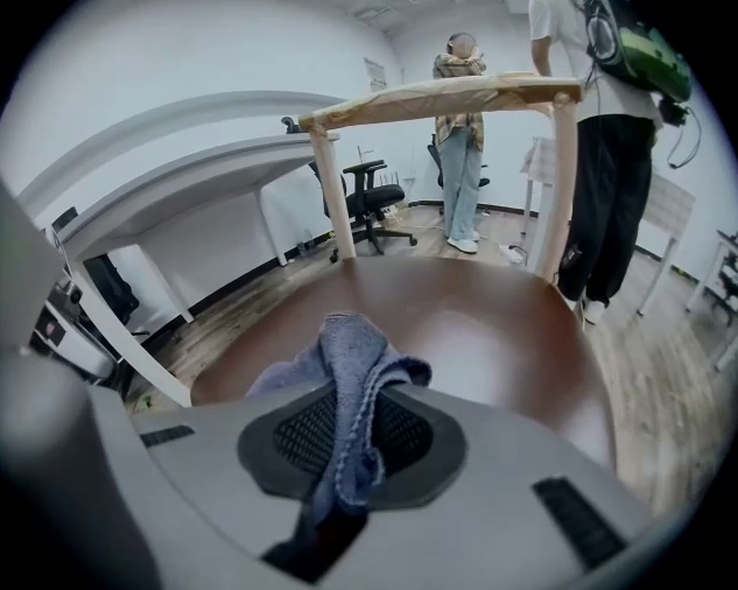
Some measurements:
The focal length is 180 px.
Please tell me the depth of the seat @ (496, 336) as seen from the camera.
Around 143 mm.

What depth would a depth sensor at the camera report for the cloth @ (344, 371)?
Approximately 85 mm.

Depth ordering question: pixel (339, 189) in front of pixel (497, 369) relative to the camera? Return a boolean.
false

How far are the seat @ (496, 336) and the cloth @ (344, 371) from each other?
About 143 mm, straight-line.

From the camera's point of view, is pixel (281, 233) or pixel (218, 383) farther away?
Pixel (281, 233) is the farther one.

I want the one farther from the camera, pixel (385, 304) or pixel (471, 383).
Pixel (385, 304) is further.

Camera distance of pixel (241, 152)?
Around 343 mm.

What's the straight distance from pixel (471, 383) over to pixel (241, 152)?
They're about 681 mm apart.

